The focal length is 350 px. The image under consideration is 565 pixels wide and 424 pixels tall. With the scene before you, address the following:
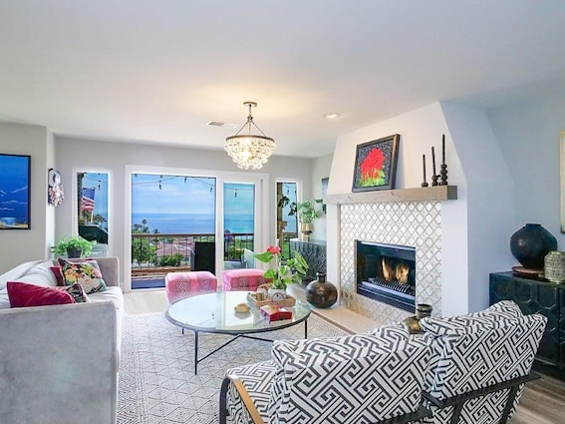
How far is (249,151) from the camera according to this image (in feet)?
10.9

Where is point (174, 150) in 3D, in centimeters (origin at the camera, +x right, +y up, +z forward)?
(-191, 110, 617)

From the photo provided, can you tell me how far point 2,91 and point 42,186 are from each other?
167cm

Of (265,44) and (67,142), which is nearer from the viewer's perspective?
(265,44)

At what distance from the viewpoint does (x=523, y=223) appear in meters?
3.59

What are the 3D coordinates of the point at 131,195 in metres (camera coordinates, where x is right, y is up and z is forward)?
(-2.53, 0.29, 5.84)

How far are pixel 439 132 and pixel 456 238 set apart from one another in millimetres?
1104

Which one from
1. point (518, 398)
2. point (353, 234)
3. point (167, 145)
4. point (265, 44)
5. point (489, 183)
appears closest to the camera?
point (518, 398)

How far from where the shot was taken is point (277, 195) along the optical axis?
23.7 ft

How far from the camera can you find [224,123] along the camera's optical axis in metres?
4.42

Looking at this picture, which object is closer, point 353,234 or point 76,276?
point 76,276

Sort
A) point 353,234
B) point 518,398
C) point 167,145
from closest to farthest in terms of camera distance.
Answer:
point 518,398 < point 353,234 < point 167,145

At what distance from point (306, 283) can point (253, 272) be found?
1.62m

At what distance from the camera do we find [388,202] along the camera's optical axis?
4067 millimetres

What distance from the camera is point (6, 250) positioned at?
4534 mm

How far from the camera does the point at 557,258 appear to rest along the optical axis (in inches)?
116

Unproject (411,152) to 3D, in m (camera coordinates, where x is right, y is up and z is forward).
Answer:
(1.45, 0.68, 3.91)

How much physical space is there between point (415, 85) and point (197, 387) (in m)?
3.11

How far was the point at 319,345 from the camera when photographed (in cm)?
140

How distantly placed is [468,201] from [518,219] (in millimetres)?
751

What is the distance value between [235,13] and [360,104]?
1990mm

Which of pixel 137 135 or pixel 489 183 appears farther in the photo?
pixel 137 135

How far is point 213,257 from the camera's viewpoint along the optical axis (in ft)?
21.3
